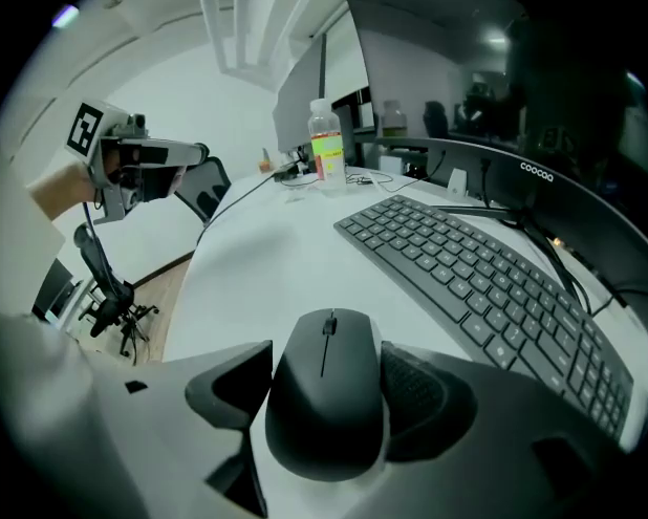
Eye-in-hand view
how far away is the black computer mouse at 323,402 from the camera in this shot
6.7 cm
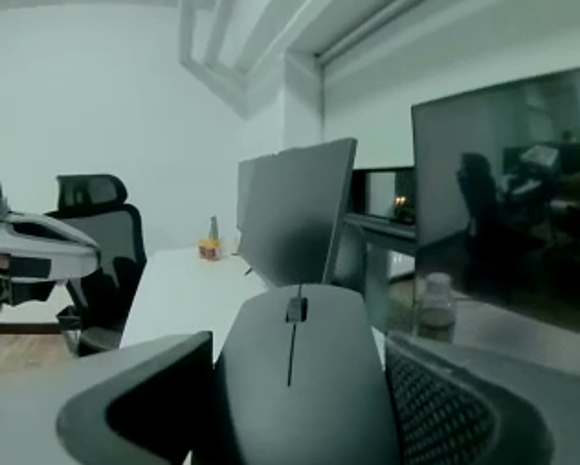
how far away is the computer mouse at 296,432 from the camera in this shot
6.7 cm
